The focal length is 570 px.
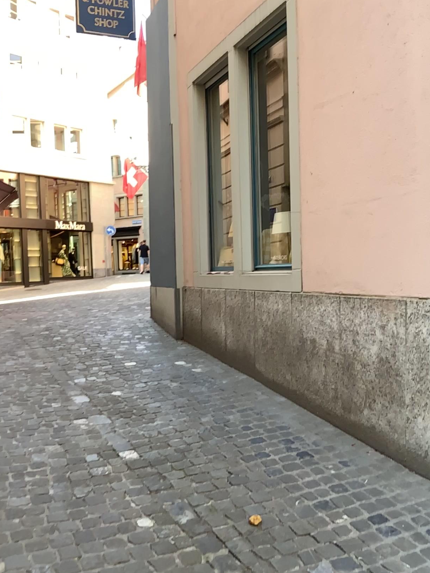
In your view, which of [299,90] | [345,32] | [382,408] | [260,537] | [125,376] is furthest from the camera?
[125,376]

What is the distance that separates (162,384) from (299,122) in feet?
7.78

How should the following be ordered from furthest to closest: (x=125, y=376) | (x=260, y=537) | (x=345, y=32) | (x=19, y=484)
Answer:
(x=125, y=376), (x=345, y=32), (x=19, y=484), (x=260, y=537)

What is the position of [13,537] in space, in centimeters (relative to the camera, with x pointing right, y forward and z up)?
(-87, 245, -109)

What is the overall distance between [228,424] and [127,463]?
2.81ft

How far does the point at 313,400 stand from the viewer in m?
4.03

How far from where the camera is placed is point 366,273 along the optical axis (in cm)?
351

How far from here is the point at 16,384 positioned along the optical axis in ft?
15.2

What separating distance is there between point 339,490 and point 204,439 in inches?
38.8

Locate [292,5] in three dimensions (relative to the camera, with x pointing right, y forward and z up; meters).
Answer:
(0.57, 4.16, 2.06)

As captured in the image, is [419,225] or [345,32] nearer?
[419,225]

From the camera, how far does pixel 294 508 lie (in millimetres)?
2716

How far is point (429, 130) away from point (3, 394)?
11.4 feet

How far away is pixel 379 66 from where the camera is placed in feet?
10.8

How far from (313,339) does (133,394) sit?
1.49m

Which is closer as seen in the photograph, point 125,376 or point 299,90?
point 299,90

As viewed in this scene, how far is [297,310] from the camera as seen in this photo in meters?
4.23

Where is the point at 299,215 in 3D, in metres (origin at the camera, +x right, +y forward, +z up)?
(0.63, 4.18, 0.53)

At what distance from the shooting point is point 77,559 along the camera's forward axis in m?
2.30

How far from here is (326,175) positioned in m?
3.86

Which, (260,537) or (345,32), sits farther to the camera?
(345,32)

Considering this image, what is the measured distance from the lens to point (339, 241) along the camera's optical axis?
3.75 meters

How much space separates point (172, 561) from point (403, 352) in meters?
1.69
